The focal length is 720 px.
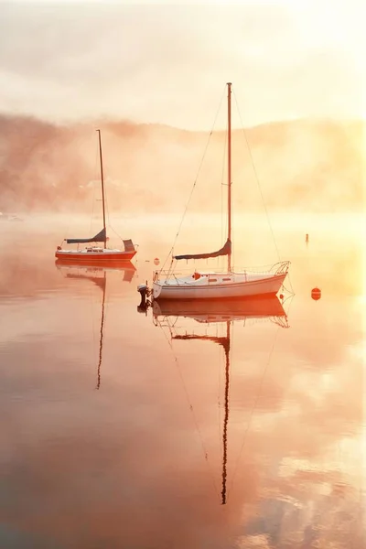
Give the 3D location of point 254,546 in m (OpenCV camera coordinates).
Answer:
(1.80, 6.83, 18.00)

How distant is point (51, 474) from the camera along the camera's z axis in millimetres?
22266

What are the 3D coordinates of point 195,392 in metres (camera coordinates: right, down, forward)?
(0.55, 5.26, 32.12)

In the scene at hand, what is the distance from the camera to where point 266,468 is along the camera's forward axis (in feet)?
75.6

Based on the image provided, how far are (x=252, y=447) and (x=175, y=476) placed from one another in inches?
149

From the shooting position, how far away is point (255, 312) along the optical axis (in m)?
53.3

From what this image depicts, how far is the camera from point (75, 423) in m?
27.2

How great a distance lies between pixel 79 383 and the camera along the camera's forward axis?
108 feet

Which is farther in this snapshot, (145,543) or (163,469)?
(163,469)

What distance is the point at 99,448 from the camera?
2452 centimetres

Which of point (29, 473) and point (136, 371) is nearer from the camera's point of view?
point (29, 473)

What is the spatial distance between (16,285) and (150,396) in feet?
146

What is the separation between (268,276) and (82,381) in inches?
1068

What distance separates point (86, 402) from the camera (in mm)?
30062

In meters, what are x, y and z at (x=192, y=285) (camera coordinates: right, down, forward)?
(0.74, 0.81, 55.22)

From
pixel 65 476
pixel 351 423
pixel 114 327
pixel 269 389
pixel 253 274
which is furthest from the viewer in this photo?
pixel 253 274

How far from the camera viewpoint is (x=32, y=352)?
1555 inches

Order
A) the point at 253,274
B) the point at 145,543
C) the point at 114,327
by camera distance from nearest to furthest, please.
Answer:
the point at 145,543 < the point at 114,327 < the point at 253,274

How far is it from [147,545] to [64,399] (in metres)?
13.0

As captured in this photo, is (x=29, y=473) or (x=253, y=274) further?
(x=253, y=274)

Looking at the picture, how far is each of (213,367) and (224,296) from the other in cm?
1992

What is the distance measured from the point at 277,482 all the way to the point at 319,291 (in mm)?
42857

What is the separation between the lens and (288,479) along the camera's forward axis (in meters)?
22.1
